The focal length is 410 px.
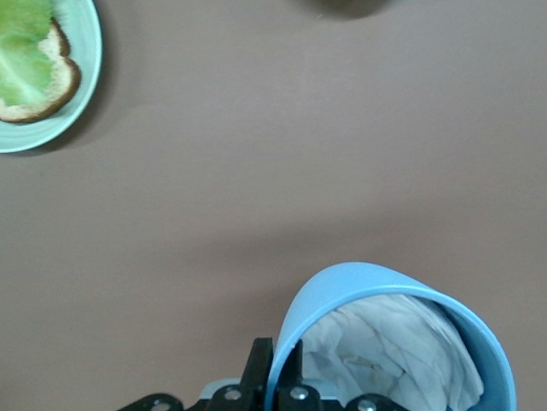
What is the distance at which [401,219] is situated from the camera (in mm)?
398

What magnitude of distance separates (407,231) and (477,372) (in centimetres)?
27.3

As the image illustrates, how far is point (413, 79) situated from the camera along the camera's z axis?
0.378 metres

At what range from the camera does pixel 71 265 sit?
43.0 centimetres

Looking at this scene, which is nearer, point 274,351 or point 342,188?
point 274,351

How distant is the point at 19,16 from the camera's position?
1.204 ft

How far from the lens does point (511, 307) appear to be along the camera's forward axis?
40.2 centimetres

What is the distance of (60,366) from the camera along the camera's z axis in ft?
1.470

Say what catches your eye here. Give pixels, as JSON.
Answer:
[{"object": "blue cup", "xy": [372, 276]}]

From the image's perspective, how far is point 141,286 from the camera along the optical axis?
0.428m

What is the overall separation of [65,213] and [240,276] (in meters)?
0.187

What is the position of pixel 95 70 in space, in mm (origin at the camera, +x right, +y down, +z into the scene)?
(-161, -123, 382)

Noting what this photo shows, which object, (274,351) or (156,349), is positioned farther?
(156,349)

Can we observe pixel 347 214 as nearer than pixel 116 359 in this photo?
Yes

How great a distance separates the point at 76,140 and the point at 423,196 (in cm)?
34.4

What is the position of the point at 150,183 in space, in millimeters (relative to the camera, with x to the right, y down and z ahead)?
(-121, -21, 412)

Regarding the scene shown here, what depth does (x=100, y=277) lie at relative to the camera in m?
0.430

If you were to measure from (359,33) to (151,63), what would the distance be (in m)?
0.199
